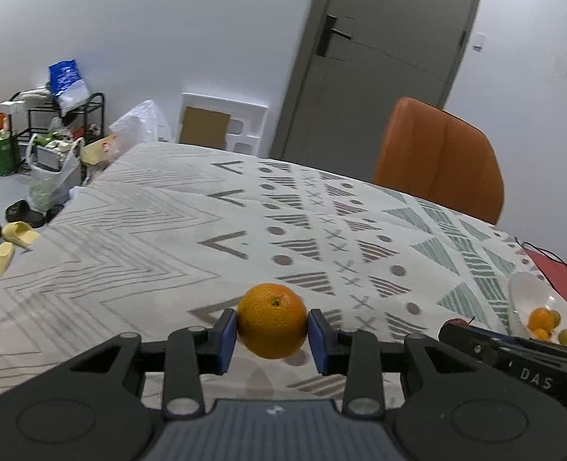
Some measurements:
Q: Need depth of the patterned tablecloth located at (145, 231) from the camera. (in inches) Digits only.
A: 10.1
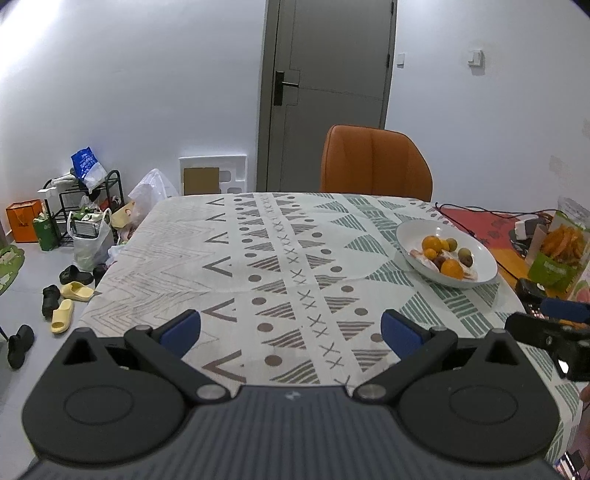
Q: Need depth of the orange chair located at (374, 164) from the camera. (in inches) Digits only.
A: 37.6
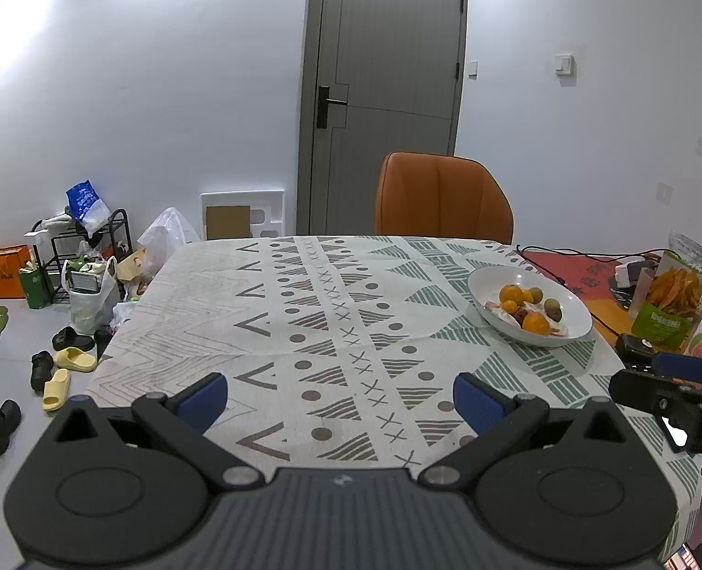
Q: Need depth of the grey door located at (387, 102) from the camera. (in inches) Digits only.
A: 65.3
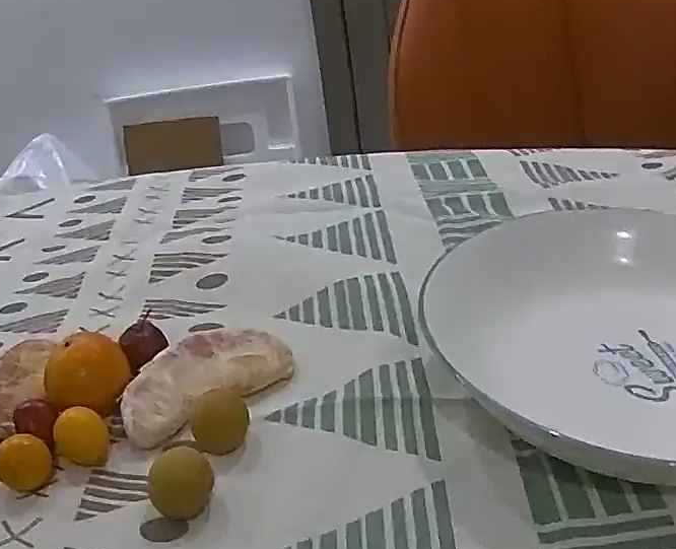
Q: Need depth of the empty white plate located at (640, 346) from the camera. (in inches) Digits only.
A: 13.7
